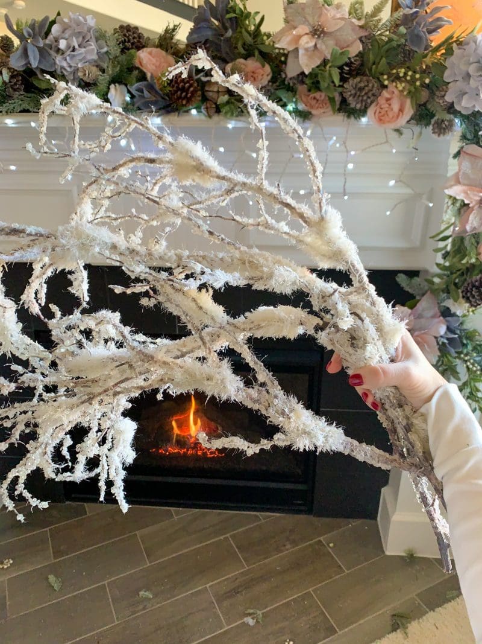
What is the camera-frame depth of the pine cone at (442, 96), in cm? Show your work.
Edge pixels: (440, 87), (447, 111)
True size across the view ≈ 5.5 cm
Apparent size = √((447 - 440)² + (111 - 87)²) = 25 px
Focal length ≈ 460 px
Distance = focal length · true size / apparent size = 460 · 5.5 / 25 = 101.2 cm
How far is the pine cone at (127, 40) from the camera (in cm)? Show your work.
Edge pixels: (114, 38), (145, 38)
True size across the view ≈ 7.5 cm
Apparent size = 145 - 114 = 31 px
Distance = focal length · true size / apparent size = 460 · 7.5 / 31 = 111.3 cm
